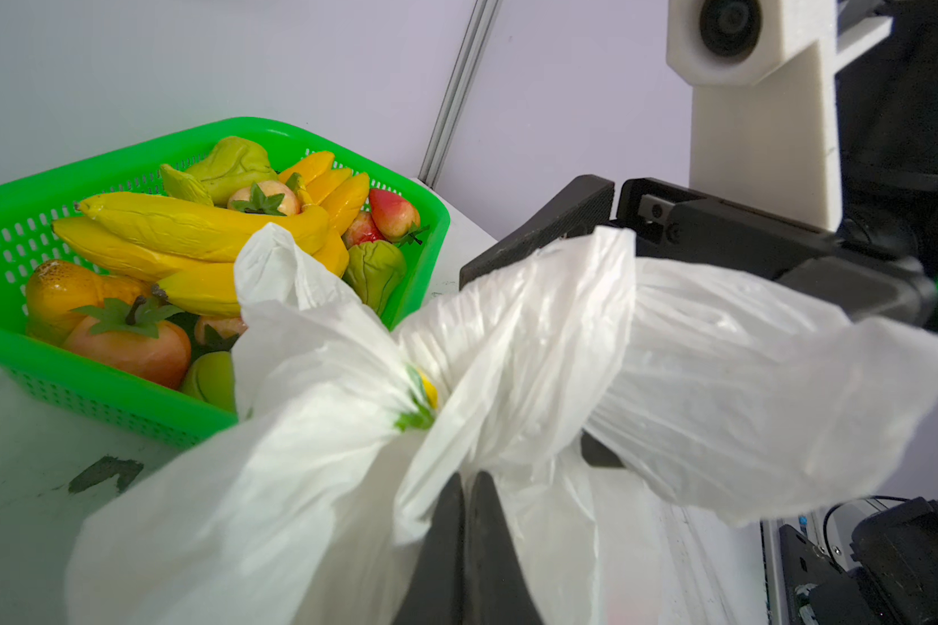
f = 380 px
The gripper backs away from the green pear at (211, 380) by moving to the right.
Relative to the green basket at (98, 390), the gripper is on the right.
